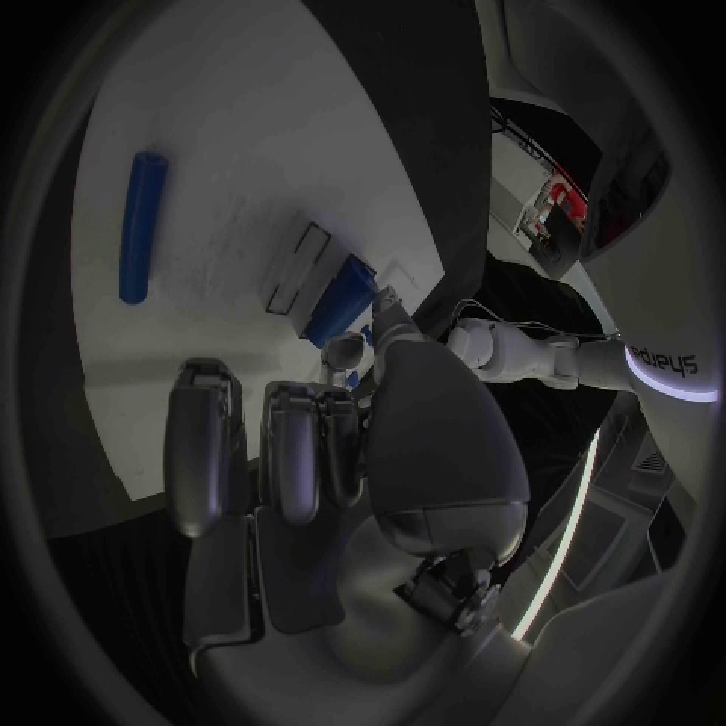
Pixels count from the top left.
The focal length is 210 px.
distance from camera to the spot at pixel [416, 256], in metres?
0.229 m.
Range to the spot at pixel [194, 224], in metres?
0.071 m.
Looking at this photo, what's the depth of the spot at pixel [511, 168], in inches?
39.6 in.
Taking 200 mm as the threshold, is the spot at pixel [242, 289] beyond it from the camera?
No.
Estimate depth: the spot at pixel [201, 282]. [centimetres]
9.2 cm.
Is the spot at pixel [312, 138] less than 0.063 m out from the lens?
No.
